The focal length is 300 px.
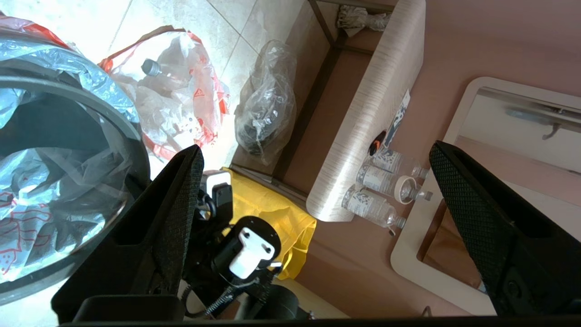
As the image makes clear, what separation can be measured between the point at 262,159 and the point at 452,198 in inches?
35.76

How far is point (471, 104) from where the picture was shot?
3.226 feet

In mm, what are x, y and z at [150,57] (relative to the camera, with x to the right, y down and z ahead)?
(-280, -229, 593)

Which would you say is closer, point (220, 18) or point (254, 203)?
point (220, 18)

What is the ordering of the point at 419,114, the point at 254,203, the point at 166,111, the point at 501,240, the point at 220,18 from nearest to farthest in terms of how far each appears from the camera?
the point at 501,240, the point at 166,111, the point at 220,18, the point at 254,203, the point at 419,114

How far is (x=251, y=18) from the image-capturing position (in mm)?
811

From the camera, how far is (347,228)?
109.8 cm

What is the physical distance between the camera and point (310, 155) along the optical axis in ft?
4.032

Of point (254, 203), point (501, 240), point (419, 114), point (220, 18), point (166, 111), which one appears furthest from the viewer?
point (419, 114)

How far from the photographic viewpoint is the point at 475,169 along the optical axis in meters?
0.105

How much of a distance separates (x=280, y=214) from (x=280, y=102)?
0.323 metres

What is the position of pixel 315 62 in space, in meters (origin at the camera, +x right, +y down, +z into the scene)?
(0.103, -0.435, 1.181)

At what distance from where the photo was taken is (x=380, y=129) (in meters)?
0.905

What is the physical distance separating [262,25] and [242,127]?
1.006 feet

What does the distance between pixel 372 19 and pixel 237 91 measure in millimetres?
621

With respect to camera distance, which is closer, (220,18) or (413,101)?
(220,18)

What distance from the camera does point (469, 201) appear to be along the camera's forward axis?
10.1 cm

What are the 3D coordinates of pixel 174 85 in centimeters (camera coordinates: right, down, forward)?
(-23.7, -17.6, 60.6)

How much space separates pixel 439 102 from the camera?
3.401 ft

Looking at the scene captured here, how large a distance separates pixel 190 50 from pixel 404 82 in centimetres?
66.4

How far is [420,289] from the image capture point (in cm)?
97.3

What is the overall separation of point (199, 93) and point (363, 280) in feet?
2.779

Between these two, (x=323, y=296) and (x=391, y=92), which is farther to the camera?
(x=323, y=296)
